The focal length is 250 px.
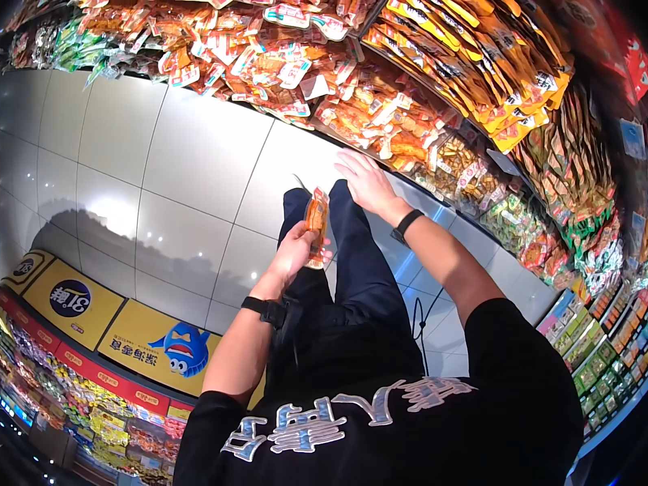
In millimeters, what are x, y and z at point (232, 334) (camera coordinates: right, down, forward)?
(-136, 139, 341)

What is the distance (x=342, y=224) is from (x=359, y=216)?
0.086 metres

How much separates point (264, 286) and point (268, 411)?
20.0 centimetres

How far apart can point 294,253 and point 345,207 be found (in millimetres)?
603

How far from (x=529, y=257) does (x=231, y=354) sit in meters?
1.080

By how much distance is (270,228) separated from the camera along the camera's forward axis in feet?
4.096

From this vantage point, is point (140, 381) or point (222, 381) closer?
point (222, 381)

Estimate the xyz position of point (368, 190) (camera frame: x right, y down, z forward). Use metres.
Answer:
(0.091, -0.107, 0.493)

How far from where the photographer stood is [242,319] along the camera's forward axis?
14.06 inches

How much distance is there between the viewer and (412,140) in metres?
0.556

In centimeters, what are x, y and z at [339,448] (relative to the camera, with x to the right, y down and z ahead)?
(1.6, 18.4, 16.8)

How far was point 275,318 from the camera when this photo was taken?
1.250ft

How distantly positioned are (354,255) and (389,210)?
248mm

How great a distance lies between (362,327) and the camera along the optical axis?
1.721 feet

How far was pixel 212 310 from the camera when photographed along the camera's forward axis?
5.091ft

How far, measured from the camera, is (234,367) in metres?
0.311

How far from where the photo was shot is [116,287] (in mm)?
1398

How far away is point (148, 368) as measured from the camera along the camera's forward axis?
3.616 ft

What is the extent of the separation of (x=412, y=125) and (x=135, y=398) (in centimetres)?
180.7
